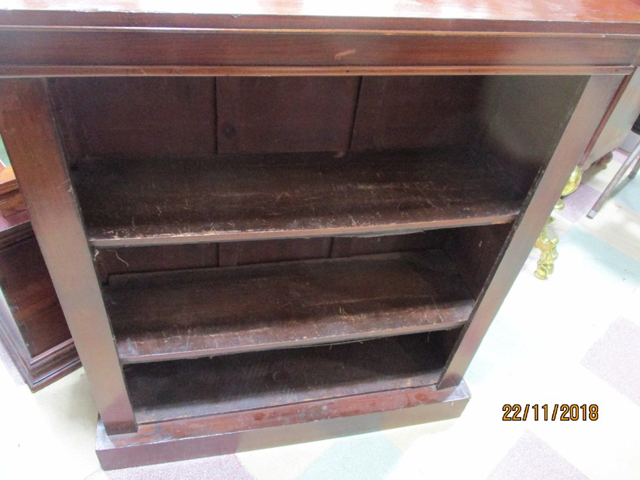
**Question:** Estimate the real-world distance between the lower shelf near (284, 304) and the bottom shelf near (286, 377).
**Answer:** ~27 cm.

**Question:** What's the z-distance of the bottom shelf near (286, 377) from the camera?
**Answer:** ~183 cm.

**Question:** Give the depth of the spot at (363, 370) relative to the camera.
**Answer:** ~187 cm.

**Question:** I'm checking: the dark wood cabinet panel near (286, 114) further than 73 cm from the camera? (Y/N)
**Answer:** Y.

